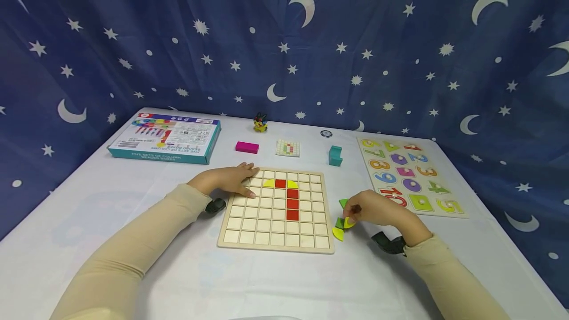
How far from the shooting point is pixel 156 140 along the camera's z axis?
528 millimetres

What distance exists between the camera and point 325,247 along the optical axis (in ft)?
1.356

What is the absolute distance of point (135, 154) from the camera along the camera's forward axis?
1.653ft

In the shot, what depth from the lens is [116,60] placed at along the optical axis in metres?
0.546

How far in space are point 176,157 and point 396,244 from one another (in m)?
0.508

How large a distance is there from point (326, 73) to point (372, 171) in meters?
0.329

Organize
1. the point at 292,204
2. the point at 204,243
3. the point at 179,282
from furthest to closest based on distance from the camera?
1. the point at 292,204
2. the point at 204,243
3. the point at 179,282

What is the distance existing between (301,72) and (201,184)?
42.4cm

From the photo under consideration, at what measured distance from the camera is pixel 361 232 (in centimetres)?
45.1

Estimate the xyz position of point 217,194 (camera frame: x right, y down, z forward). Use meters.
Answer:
(-0.141, 0.080, 0.449)

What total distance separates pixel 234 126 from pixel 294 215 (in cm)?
37.3

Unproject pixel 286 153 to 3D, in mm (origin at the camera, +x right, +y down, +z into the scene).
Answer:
(5, -23, 607)

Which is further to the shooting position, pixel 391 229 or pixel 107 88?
pixel 107 88

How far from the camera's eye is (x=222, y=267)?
365 mm

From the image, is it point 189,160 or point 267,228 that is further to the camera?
point 189,160

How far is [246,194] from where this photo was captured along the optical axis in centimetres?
46.6

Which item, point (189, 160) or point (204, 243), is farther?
point (189, 160)

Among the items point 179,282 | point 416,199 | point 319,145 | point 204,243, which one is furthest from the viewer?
point 319,145

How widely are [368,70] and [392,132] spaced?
276mm

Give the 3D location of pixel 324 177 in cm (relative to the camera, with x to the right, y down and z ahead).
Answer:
(10.5, 4.9, 55.1)

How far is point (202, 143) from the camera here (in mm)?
544

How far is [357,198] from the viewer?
1.320ft

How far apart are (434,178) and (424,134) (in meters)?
0.236
